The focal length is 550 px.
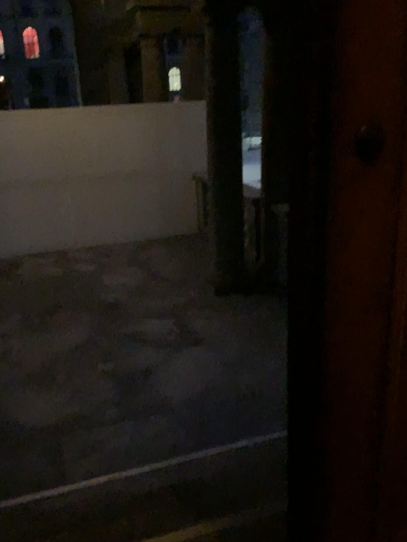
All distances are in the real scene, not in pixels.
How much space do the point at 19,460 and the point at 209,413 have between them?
1370 mm

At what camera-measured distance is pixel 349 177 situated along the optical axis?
1.04 meters

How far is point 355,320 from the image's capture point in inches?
45.1

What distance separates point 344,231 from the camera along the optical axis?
1072 mm

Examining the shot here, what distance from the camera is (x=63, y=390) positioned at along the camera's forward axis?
4.60m

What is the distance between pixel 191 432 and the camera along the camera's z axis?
3901 millimetres

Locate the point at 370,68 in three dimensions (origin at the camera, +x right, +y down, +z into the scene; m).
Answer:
(0.30, -0.36, 0.99)

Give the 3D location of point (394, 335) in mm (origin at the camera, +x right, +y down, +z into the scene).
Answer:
(407, 138, 1180)

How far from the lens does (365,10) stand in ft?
3.14

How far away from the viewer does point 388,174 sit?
107cm

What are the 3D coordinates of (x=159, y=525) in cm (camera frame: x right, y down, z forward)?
(-17, 100, 215)

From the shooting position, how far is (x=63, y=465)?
11.8 ft

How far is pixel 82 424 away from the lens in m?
4.09
